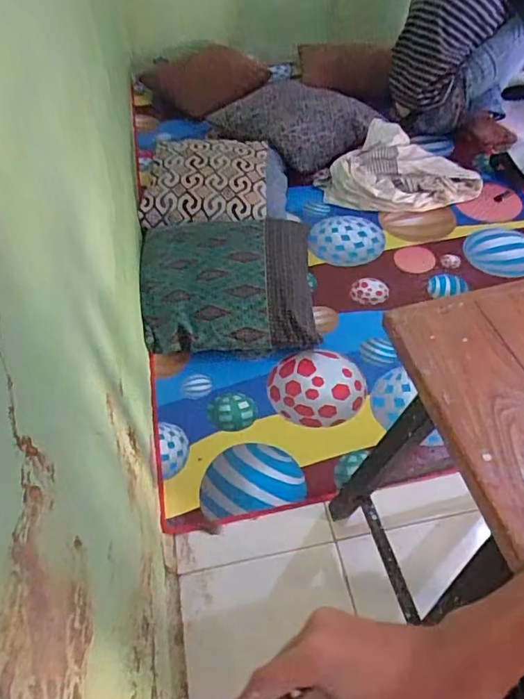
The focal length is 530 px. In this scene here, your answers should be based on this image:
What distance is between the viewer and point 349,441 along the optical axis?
1.096m

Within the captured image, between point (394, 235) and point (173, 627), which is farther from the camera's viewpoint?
point (394, 235)

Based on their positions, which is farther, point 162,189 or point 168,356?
point 162,189

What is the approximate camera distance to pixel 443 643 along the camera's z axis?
0.979 feet

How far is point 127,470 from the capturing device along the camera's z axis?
2.598 ft

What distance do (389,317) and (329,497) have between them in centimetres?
54.2

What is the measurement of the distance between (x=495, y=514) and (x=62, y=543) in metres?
0.384

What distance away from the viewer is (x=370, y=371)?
1.217 meters

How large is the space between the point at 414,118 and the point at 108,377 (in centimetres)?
140.5

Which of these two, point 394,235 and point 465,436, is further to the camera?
point 394,235

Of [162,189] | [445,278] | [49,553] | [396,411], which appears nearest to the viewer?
[49,553]

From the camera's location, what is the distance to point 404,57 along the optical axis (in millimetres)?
1589

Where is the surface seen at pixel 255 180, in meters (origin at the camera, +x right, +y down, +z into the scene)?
(-0.019, -0.494, 1.543)

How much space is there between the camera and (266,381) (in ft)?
3.998

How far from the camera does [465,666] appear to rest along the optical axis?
11.38 inches

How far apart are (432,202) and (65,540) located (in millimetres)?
1402

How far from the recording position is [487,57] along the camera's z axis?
1.606m

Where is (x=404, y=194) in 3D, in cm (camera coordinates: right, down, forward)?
(41.8, -45.5, 155.5)

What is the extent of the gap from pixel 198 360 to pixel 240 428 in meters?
0.191

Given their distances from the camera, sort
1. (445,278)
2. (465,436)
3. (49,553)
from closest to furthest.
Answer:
(49,553) → (465,436) → (445,278)

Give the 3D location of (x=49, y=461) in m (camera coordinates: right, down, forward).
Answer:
(-0.188, 0.099, 0.469)

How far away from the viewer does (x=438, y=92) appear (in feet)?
5.342

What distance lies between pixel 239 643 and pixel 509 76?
181.4cm
